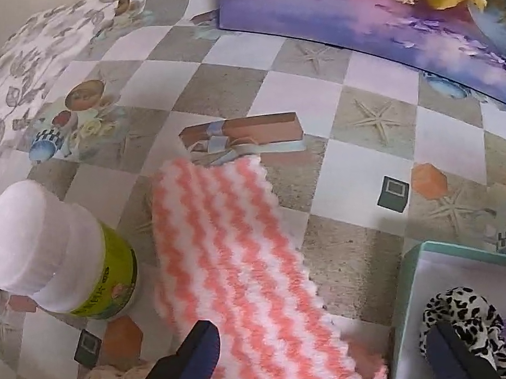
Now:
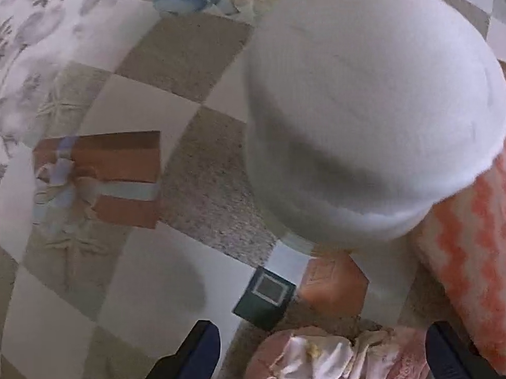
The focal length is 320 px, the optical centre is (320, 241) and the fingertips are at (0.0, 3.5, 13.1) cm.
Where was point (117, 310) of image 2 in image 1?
[25, 364]
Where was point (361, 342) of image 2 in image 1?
[126, 373]
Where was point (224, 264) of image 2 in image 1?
[67, 330]
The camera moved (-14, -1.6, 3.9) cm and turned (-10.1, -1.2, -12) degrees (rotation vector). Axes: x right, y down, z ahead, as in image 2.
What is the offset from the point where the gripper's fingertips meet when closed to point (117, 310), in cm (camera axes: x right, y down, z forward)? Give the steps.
Match in image 1: (25, 364)
Lens distortion: too large to triangulate
Estimated depth ~ 12.9 cm
Right of the camera ~ -9.8 cm
Down from the camera ~ 3.3 cm
From the fingertips = (right, down, depth) - fingertips = (-9.8, 3.3, 12.9) - (0.0, 3.5, 13.1) = (-9.8, -0.2, -0.2) cm
Would closing now pinch that exact spot? no
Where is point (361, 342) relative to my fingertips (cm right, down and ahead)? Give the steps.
Match in image 1: (126, 373)
Lens distortion: too large to triangulate
Estimated depth ~ 12.7 cm
Right of the camera ~ 1.7 cm
Down from the camera ~ 4.2 cm
From the fingertips = (right, down, depth) - fingertips = (1.7, 4.2, 12.7) - (0.0, 3.5, 13.1) = (1.7, 0.7, -0.4) cm
Would closing now pinch that exact spot? yes
